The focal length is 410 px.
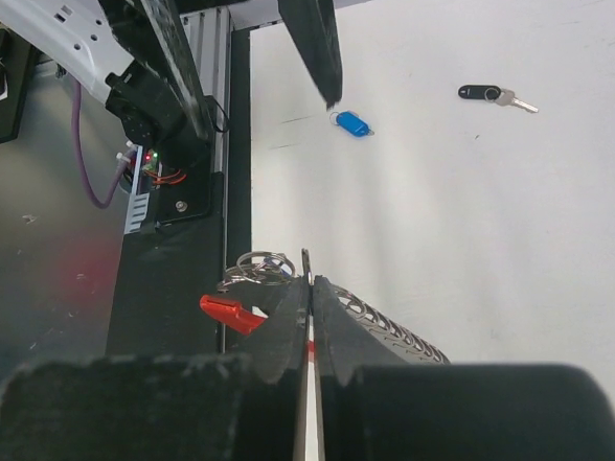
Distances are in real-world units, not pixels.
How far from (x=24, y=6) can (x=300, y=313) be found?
418 mm

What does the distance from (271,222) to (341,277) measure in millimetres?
108

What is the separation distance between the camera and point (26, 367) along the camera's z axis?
0.447 m

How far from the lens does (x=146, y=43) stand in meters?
0.163

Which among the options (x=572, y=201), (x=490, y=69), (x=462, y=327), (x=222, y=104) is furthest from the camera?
(x=222, y=104)

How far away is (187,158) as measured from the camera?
1.686 ft

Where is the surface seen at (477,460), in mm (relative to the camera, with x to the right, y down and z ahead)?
(12, 16, 28)

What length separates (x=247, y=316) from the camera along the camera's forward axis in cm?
17.9

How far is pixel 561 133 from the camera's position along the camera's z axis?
1.446 feet

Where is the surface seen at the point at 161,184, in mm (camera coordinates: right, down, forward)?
(-185, -58, 523)

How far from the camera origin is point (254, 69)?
1.975ft

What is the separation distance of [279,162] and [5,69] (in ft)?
1.881

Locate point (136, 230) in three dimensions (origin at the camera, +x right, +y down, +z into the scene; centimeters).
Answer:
(-20.9, 0.0, 50.2)

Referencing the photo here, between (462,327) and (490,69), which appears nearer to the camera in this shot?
(462,327)

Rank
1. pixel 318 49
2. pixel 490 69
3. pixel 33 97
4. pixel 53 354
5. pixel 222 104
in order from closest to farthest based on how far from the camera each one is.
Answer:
pixel 318 49, pixel 53 354, pixel 490 69, pixel 222 104, pixel 33 97

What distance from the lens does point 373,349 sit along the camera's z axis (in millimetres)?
83

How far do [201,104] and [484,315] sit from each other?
1.087ft

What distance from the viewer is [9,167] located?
2.036 feet

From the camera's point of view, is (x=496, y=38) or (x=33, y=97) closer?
(x=496, y=38)

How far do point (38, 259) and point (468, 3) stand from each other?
67.0cm

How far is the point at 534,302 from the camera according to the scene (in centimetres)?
36.5

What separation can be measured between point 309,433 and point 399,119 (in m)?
0.450

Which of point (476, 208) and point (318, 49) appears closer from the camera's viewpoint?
point (318, 49)
